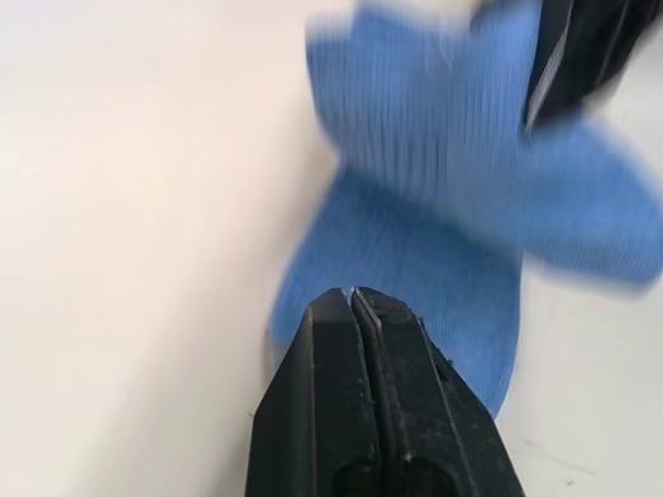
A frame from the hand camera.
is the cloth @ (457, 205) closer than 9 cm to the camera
no
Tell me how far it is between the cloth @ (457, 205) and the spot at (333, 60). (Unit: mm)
around 48 mm
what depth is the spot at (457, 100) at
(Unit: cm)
around 11.2 cm
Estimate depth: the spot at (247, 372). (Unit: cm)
around 16.3 cm
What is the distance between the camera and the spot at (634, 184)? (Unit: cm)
around 11.4 cm
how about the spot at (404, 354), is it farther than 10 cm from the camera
no
